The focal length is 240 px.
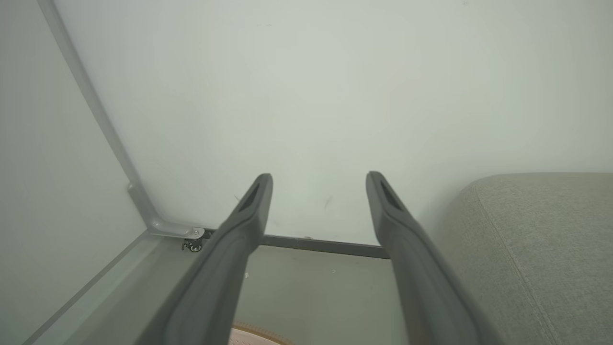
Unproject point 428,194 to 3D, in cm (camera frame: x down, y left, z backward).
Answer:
(5.5, -27.7, -53.9)

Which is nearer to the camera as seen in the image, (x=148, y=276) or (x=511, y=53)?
(x=511, y=53)

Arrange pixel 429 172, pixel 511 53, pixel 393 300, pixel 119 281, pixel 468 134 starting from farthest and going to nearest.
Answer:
pixel 119 281 > pixel 393 300 > pixel 429 172 > pixel 468 134 > pixel 511 53

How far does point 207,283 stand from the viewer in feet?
0.207

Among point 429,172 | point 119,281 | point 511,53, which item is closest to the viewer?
point 511,53

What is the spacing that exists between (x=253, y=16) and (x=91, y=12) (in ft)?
1.306

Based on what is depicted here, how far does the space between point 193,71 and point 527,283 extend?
0.658 metres

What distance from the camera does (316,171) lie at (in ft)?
1.906

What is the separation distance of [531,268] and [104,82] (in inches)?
35.84

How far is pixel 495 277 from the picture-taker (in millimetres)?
288

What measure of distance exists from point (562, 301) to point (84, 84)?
96.8 cm

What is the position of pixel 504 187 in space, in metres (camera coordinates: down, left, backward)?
(0.027, -0.316, -0.374)

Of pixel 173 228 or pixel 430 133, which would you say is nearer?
pixel 430 133

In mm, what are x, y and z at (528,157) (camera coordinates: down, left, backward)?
(-23, -423, -440)

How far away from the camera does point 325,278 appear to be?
660 millimetres

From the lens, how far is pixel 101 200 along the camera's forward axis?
636 mm

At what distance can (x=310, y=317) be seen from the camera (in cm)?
57.2

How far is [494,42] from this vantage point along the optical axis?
36.2 cm

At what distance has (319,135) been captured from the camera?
0.527 meters

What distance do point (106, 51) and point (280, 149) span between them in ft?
1.565

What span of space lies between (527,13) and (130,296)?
3.554ft

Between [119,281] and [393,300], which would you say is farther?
[119,281]

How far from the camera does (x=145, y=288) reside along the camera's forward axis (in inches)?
26.88
